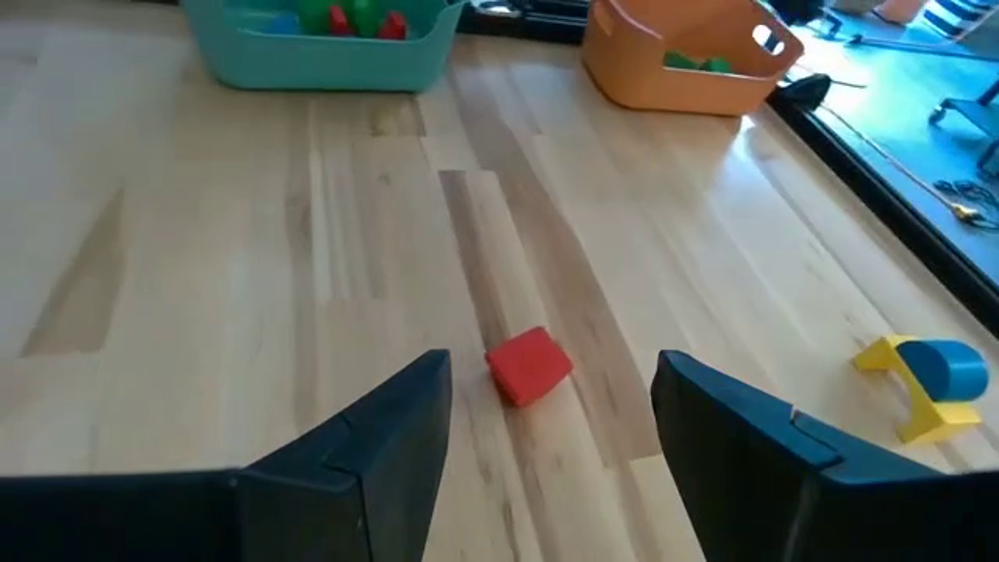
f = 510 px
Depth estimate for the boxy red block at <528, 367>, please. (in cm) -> about 25.8 centimetres
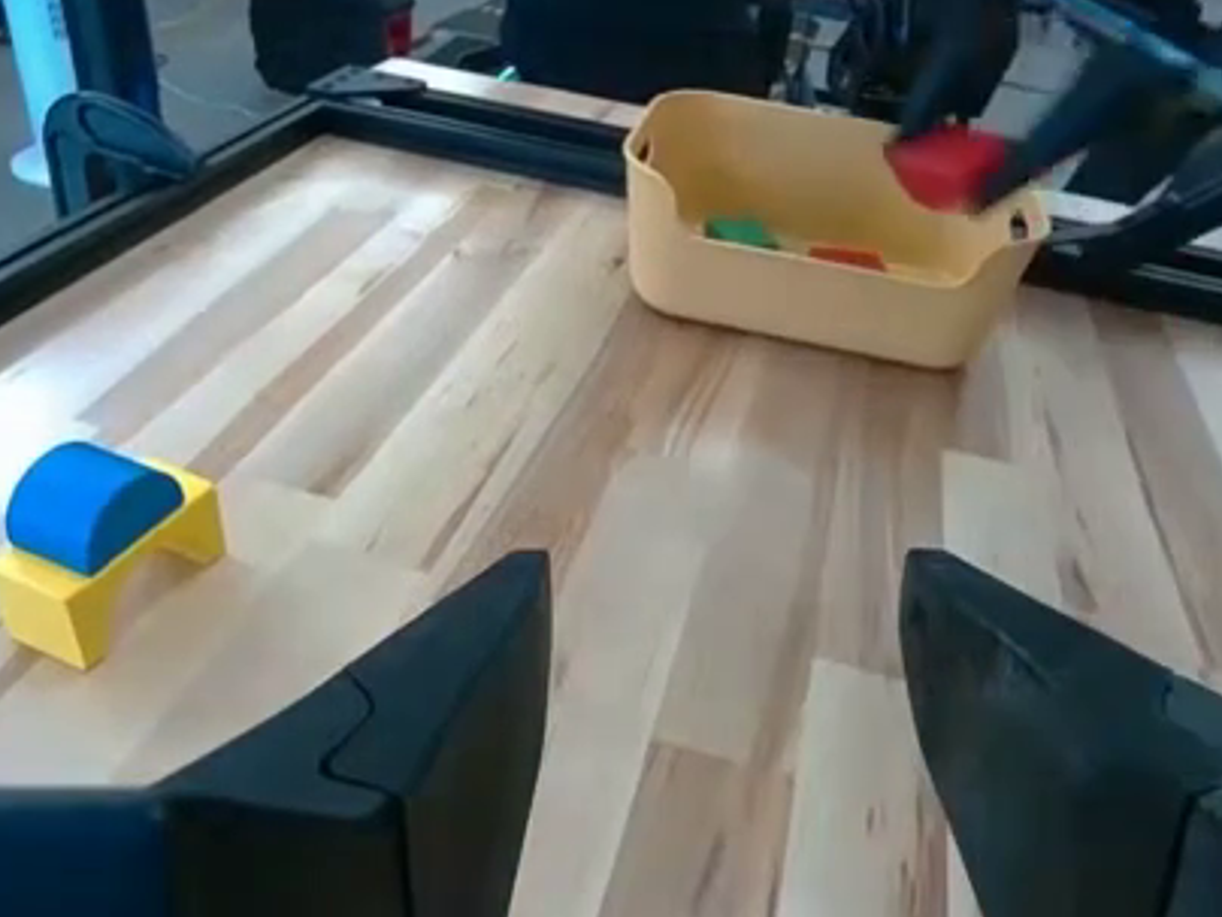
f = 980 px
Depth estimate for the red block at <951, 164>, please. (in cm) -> about 35.5 centimetres
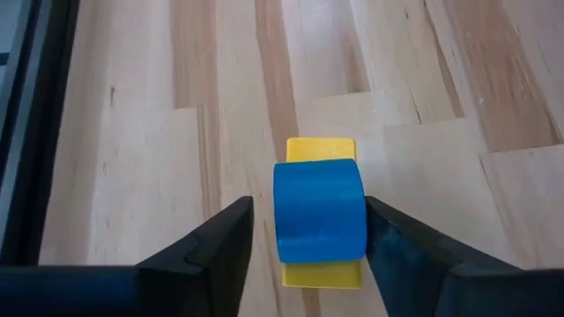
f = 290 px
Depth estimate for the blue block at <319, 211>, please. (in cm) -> about 8.6 centimetres
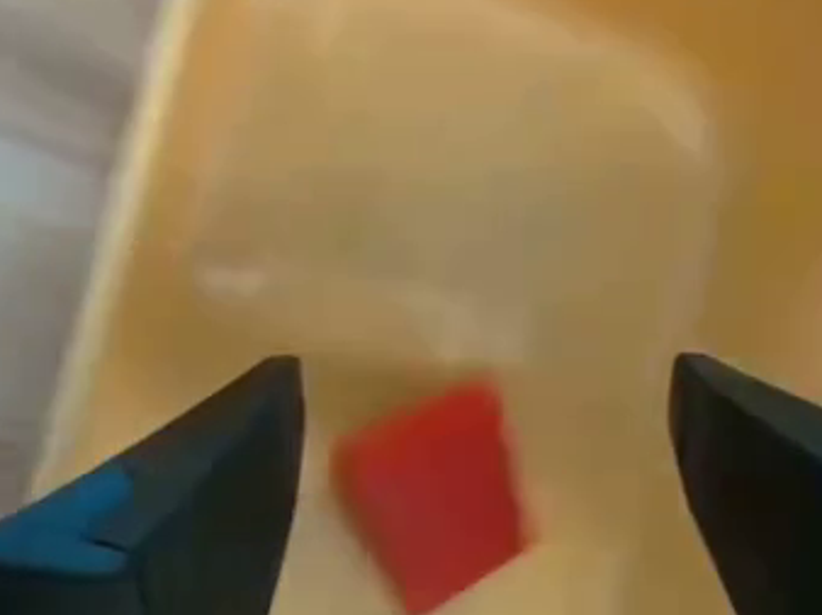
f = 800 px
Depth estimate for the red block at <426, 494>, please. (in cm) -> about 15.6 centimetres
